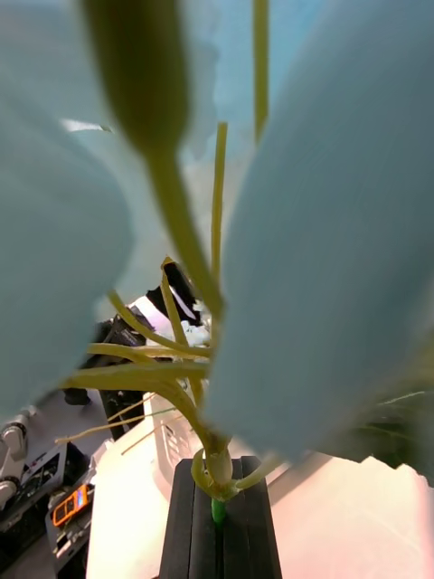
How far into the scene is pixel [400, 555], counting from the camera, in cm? Depth: 36 cm.
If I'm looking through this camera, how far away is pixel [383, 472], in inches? I'd estimate 17 in.
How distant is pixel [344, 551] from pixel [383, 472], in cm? 10 cm
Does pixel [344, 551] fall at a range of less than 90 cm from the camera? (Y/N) Y
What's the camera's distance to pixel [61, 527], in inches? 68 in.
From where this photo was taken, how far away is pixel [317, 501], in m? Its depth is about 0.45 m.
